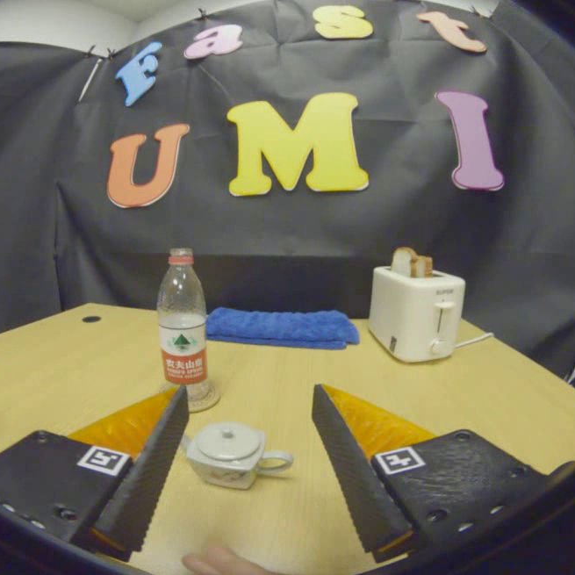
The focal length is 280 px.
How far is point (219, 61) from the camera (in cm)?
71.5
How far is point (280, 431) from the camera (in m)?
0.283
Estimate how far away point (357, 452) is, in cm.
7.3
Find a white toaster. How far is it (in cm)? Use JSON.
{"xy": [415, 302], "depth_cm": 40.8}
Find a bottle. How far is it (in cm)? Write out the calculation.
Location: (182, 309)
Edge pixels: (158, 334), (205, 327)
Size in pixels = √((205 - 158)² + (334 - 327)²) = 48 px
Real size ≈ 5.7 cm
Depth = focal length × real size / size in pixels = 280 × 5.7 / 48 = 33.2 cm
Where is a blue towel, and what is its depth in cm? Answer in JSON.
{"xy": [322, 328], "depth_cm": 59.9}
